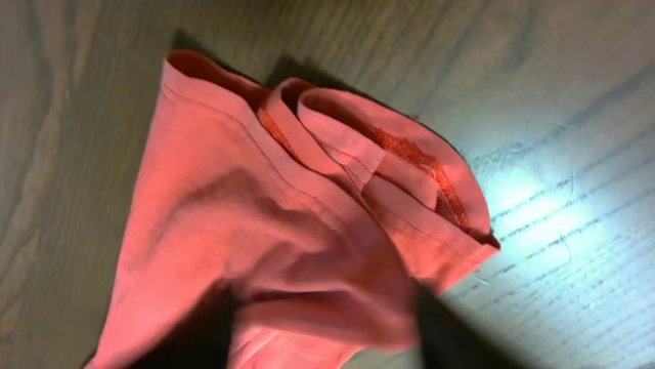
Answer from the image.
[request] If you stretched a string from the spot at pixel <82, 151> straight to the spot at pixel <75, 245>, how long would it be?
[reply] 9.0 cm
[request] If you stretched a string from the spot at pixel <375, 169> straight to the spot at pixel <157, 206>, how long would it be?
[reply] 13.4 cm
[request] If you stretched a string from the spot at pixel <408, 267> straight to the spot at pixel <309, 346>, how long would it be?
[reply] 8.9 cm
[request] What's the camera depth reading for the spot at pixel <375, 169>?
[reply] 16.3 cm
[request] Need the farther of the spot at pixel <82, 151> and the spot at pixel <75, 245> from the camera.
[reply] the spot at pixel <75, 245>
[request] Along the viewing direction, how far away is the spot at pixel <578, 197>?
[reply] 16.0 cm
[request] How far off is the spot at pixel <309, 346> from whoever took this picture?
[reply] 21.2 cm
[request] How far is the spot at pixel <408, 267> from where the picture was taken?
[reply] 17.6 cm
